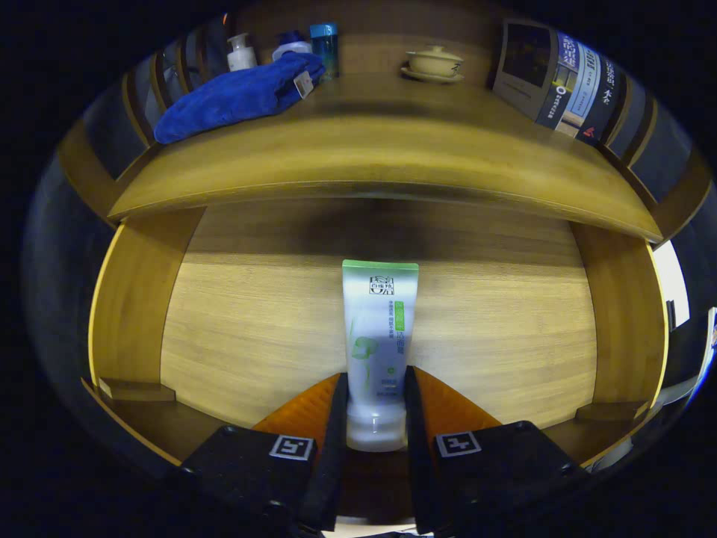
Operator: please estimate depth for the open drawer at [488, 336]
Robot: Estimated at 19.9 centimeters.
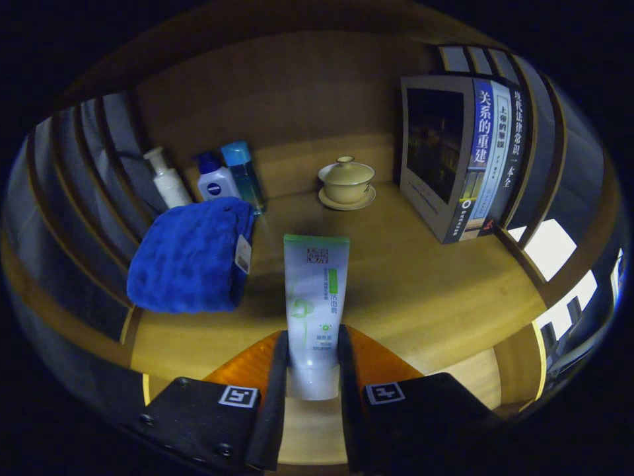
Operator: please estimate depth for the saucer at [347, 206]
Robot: Estimated at 33.5 centimeters.
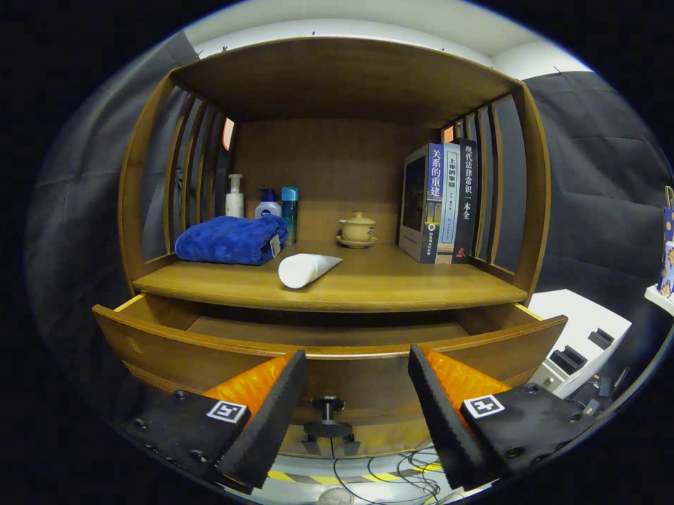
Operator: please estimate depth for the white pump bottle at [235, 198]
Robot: Estimated at 52.6 centimeters.
